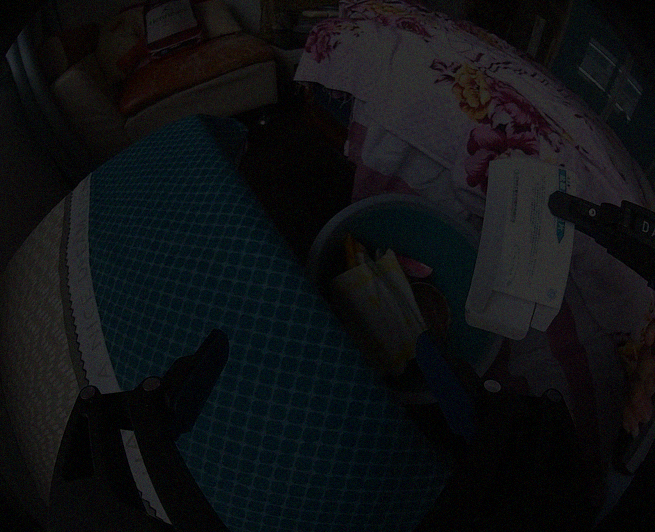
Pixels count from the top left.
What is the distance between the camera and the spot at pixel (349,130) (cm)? 52.6 cm
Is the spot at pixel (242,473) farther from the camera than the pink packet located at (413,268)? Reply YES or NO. NO
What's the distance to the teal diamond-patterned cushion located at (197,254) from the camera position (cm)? 19.1 cm
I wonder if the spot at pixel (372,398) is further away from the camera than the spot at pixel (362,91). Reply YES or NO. NO
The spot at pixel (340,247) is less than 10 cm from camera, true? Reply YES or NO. NO
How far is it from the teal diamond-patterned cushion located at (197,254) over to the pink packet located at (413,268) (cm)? 29.5 cm
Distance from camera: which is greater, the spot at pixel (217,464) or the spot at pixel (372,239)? The spot at pixel (372,239)
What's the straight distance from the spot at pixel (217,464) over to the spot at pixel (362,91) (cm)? 57.4 cm
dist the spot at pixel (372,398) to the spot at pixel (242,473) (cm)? 10.6 cm
